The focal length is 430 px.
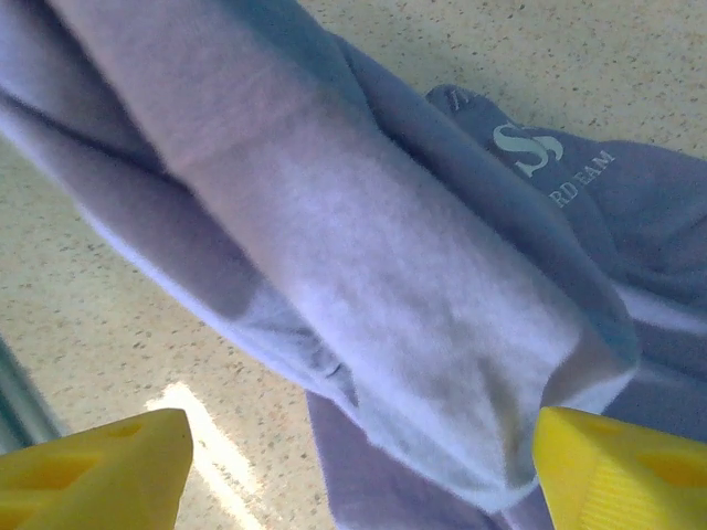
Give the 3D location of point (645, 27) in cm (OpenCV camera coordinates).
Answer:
(20.1, -16.8, 29.6)

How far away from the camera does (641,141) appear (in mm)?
274

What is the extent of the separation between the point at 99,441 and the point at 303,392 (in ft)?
0.623

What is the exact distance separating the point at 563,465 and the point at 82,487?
0.268 ft

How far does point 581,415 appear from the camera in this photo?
0.083 m

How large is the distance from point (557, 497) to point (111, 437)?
3.37 inches

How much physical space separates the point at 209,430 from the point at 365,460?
100mm

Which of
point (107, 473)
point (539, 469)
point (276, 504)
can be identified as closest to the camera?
point (107, 473)

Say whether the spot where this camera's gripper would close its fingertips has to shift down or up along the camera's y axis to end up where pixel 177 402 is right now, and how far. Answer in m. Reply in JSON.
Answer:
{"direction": "down", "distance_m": 0.049}

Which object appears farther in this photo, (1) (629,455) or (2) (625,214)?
(2) (625,214)

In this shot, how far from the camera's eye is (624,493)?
0.064m

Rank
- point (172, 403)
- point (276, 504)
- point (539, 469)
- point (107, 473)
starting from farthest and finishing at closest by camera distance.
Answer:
point (172, 403)
point (276, 504)
point (539, 469)
point (107, 473)

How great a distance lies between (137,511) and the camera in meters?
0.074

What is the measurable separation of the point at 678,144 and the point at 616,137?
36 mm

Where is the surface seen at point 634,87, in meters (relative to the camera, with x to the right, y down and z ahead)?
(0.186, -0.121, 0.285)

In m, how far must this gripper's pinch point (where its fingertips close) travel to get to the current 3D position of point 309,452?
0.175

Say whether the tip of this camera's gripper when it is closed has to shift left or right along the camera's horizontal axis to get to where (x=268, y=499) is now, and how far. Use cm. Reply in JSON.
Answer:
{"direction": "left", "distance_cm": 5.1}

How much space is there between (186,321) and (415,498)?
17.7 cm

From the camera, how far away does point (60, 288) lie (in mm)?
307

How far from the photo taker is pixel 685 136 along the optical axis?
271 mm

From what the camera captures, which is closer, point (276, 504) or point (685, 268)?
point (685, 268)

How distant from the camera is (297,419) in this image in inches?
10.09

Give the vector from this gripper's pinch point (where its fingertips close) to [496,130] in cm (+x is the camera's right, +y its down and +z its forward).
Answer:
(7.5, -11.0, 14.0)

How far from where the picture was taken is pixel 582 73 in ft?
0.964

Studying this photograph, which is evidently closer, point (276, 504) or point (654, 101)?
point (276, 504)

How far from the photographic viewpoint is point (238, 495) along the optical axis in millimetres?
249

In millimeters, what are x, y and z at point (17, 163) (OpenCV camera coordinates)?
(-274, -86, 347)
